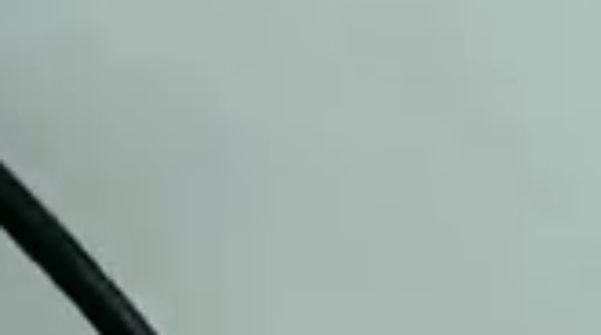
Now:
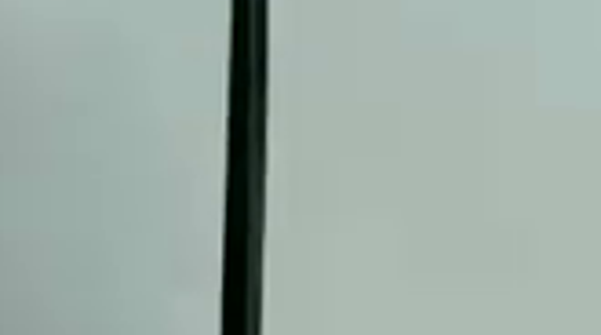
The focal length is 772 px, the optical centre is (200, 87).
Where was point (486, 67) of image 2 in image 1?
[425, 5]
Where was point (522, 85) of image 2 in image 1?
[459, 11]
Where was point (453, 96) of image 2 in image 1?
[405, 30]
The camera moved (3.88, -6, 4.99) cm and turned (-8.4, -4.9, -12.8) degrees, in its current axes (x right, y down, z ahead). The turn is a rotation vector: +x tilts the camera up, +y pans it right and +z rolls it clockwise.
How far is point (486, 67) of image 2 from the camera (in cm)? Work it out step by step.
Same point in image 1: (425, 5)
Lens distortion: too large to triangulate
Depth ≈ 32.8 cm
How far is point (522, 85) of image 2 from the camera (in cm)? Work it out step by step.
Same point in image 1: (459, 11)
Lens distortion: too large to triangulate
Depth ≈ 32.1 cm
